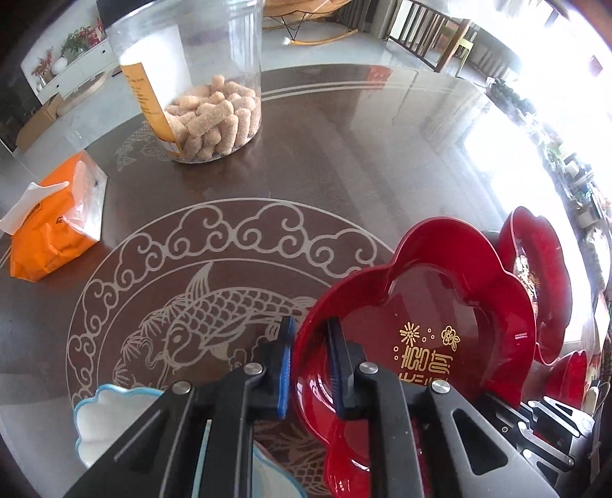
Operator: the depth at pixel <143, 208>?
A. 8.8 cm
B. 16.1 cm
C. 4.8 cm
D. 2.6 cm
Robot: B
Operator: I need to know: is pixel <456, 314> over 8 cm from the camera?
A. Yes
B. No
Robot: A
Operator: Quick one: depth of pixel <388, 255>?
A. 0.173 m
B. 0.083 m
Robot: A
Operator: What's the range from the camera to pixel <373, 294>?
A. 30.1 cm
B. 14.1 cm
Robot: B
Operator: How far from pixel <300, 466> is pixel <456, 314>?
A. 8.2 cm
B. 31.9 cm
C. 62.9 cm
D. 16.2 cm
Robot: D
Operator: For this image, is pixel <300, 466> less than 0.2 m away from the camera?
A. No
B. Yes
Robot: B
